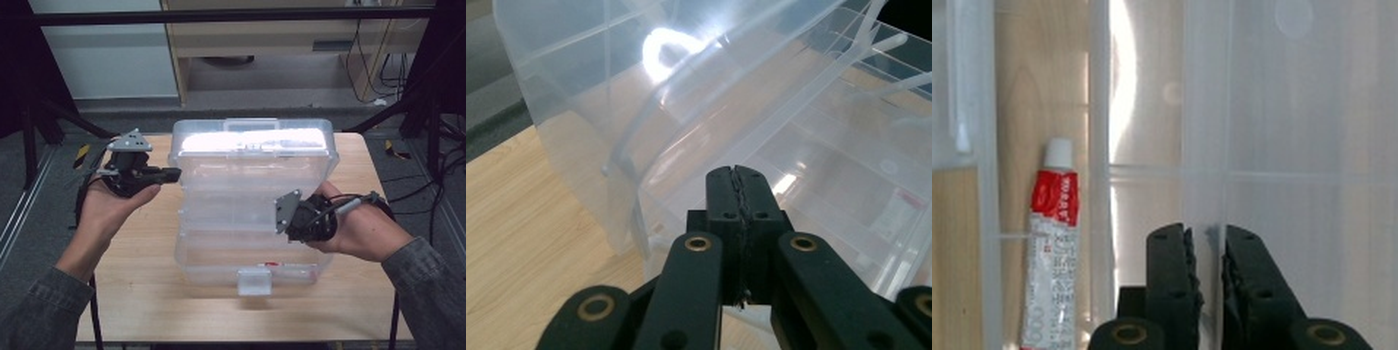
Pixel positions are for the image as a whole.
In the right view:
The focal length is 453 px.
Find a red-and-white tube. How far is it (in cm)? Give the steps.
Pixel: (1049, 269)
Opposite edges: (1027, 258), (1077, 262)
Size in the image = sqrt((1077 - 1027)^2 + (262 - 258)^2) = 50 px
True size: about 2.3 cm
Distance from the camera = focal length * true size / size in the image = 453 * 2.3 / 50 = 20.8 cm
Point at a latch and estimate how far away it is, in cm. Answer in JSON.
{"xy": [935, 84], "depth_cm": 17.3}
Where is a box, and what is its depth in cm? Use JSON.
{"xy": [1344, 192], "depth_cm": 17.9}
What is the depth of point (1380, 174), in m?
0.184
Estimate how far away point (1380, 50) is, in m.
0.182
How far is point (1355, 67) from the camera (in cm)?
17.8
